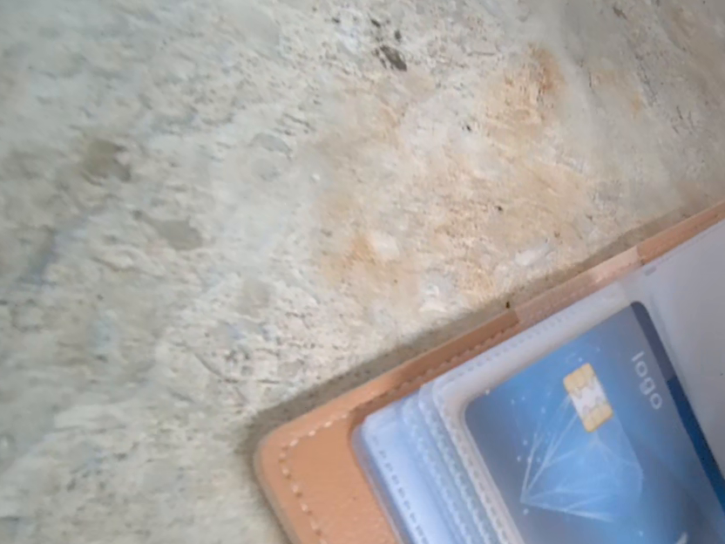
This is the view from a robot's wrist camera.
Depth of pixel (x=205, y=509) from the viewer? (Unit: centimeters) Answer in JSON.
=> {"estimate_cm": 8.8}
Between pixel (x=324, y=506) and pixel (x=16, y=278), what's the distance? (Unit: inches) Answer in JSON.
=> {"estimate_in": 2.0}
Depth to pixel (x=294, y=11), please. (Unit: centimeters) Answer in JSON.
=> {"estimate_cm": 12.9}
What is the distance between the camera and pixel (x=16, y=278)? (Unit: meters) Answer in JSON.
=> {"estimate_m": 0.092}
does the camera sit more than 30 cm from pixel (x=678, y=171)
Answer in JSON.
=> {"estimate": false}
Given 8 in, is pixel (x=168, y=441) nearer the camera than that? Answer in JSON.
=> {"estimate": true}
